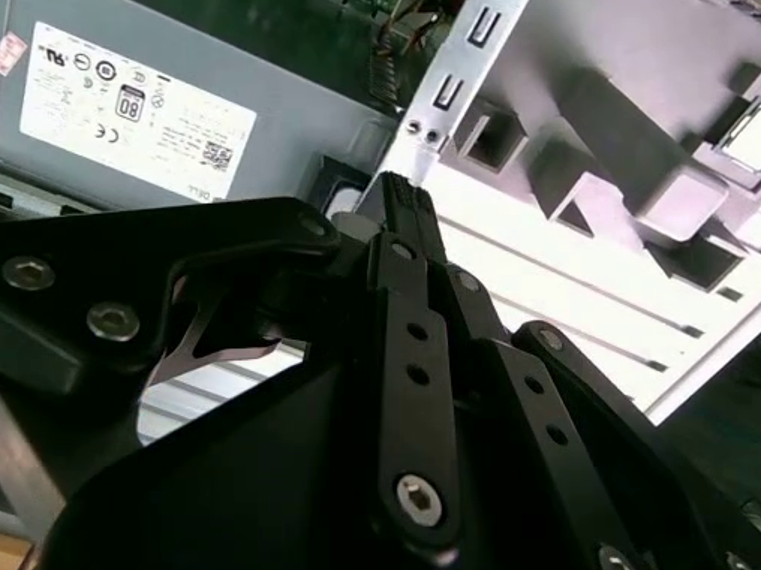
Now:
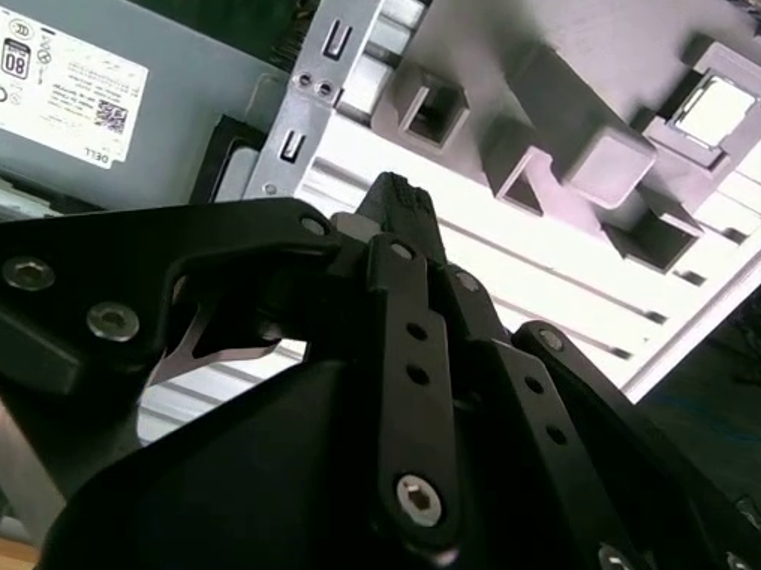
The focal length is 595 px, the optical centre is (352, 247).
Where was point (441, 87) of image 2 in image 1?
[496, 114]
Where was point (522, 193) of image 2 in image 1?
[572, 216]
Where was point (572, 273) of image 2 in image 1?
[614, 289]
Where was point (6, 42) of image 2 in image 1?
[123, 88]
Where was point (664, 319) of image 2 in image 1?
[701, 333]
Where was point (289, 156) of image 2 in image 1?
hidden
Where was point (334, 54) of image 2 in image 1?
[444, 105]
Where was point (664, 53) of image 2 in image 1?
[712, 81]
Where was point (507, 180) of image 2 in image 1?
[560, 203]
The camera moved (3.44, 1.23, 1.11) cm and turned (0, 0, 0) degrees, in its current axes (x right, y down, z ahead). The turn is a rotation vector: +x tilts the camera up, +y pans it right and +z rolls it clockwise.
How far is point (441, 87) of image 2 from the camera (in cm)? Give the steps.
In image 1: (496, 114)
Lens distortion: small
With the camera's turn undone = (496, 114) rotated by (0, 0, 0) degrees = (496, 114)
Shift in x = 496 - 441 = 55 px
Pixels from centre = 496 - 352 = 144 px
Depth = (focal length · move right - pixels from centre · move ahead) / shift = (595 · 3.44 - 144 · 1.11) / 55 = (2046.8 - 159.84) / 55 = 1886.96 / 55 = 34.3 cm
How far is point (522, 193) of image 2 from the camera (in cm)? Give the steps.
In image 1: (572, 216)
Lens distortion: small
With the camera's turn undone = (572, 216) rotated by (0, 0, 0) degrees = (572, 216)
Shift in x = 572 - 522 = 50 px
Pixels from centre = 572 - 352 = 220 px
Depth = (focal length · move right - pixels from centre · move ahead) / shift = (595 · 3.44 - 220 · 1.11) / 50 = (2046.8 - 244.2) / 50 = 1802.6 / 50 = 36.1 cm
